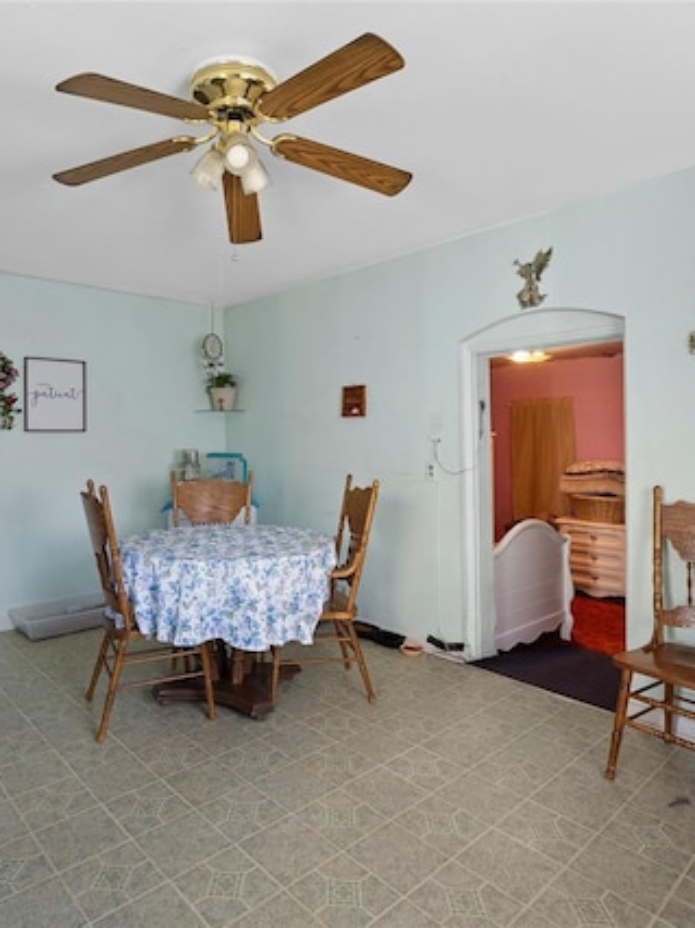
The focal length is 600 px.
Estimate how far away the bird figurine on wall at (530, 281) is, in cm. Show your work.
Edges: (537, 250), (537, 307)
Actual span ≈ 29.1 cm
Span in the image = 307 - 250 = 57 px
Distance = focal length × actual span / span in the image = 600 × 29.1 / 57 = 306.3 cm
